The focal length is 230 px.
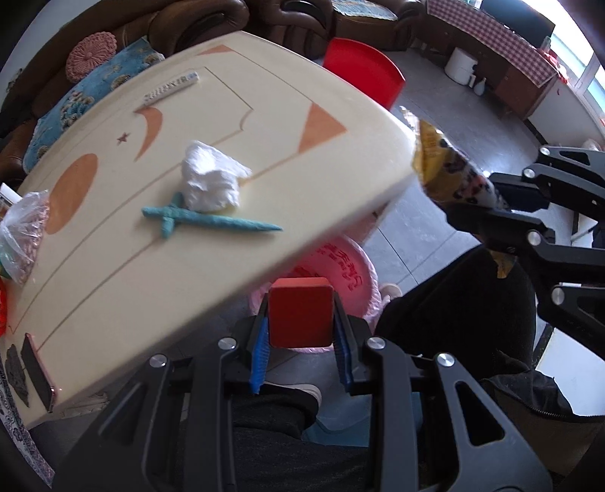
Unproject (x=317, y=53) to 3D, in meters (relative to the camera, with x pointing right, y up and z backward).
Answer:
(0.100, 1.258, -1.161)

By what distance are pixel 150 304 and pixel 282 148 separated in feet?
0.91

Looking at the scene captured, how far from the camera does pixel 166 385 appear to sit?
0.175 ft

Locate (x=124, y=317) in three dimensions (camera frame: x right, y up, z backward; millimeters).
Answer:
(-231, -96, -226)

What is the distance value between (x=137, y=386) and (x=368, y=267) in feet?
1.48

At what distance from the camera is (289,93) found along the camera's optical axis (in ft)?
1.22

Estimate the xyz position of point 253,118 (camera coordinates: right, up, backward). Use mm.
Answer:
(-82, 209, -344)

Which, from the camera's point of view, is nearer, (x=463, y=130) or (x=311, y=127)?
(x=311, y=127)

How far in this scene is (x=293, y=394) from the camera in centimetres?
45.5

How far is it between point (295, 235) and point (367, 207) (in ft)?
0.34

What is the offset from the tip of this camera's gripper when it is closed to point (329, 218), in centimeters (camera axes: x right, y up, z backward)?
(3.3, 6.6, -15.2)

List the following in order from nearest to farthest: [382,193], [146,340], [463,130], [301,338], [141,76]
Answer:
[301,338] → [146,340] → [382,193] → [141,76] → [463,130]

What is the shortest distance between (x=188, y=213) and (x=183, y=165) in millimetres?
67

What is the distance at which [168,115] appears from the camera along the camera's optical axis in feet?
1.16

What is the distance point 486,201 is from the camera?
8.1 centimetres

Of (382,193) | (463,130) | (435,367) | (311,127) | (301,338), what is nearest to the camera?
(435,367)

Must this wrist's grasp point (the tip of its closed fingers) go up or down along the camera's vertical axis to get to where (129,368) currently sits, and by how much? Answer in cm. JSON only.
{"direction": "down", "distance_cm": 13.3}

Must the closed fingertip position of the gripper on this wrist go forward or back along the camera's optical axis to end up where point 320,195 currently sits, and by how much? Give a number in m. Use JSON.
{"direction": "forward", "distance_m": 0.163}

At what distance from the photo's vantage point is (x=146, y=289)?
24.1 cm

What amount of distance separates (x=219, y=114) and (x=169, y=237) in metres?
0.24

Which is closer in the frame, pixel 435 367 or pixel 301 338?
pixel 435 367

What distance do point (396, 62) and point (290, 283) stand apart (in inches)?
79.98

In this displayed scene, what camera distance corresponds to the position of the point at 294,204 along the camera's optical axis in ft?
0.94

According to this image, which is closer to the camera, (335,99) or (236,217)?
(236,217)

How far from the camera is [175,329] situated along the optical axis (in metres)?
0.23

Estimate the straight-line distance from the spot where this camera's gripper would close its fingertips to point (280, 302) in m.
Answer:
0.04

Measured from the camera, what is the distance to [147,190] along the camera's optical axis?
0.29 metres
